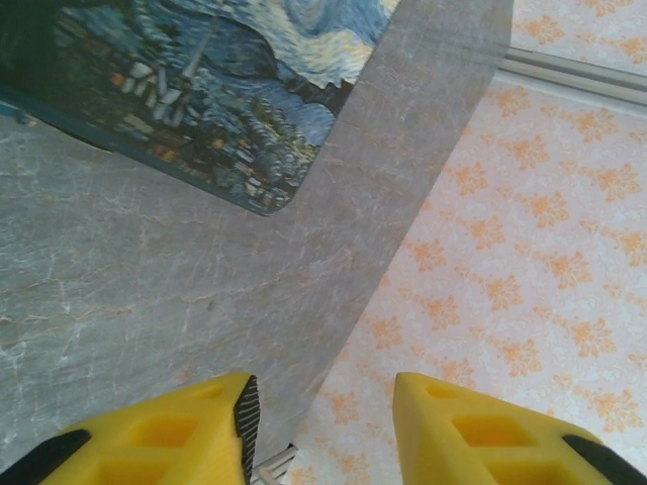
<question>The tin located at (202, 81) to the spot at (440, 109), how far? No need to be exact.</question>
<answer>Just about 0.43 m.</answer>
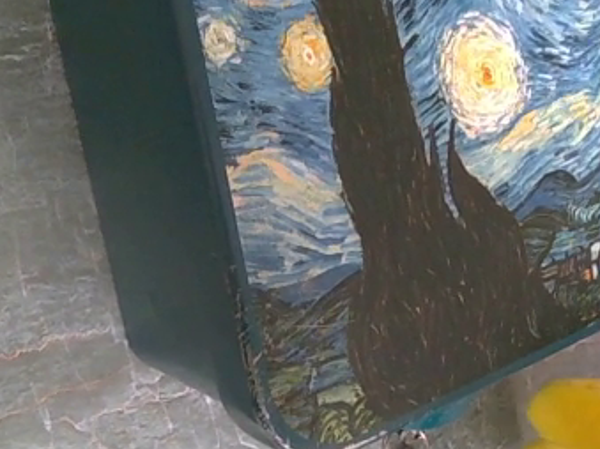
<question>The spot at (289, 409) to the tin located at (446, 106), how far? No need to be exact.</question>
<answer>Just about 0.06 m.</answer>
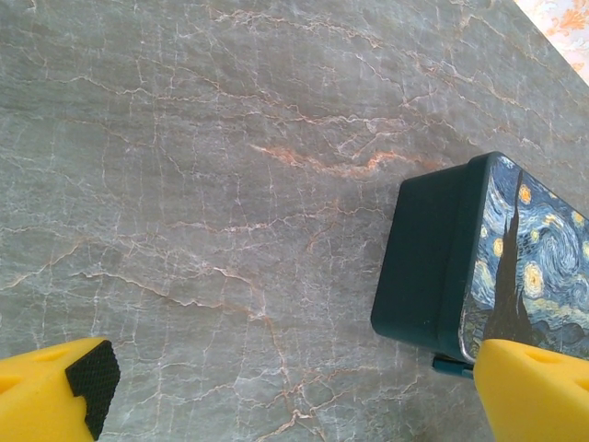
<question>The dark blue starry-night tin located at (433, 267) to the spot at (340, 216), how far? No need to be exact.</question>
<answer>Just about 0.07 m.</answer>
